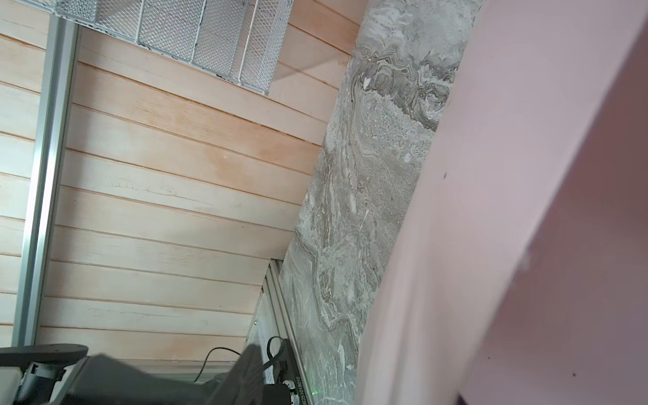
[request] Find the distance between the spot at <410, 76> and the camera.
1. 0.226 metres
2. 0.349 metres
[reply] 2
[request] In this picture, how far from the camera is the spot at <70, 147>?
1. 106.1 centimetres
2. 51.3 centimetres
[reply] 2
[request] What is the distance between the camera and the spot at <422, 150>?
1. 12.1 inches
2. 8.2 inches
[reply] 1
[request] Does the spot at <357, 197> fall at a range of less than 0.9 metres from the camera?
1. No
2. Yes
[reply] 2
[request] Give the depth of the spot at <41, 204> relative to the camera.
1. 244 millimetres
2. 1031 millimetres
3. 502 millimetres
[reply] 3
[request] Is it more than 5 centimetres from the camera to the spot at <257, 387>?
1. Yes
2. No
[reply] 1
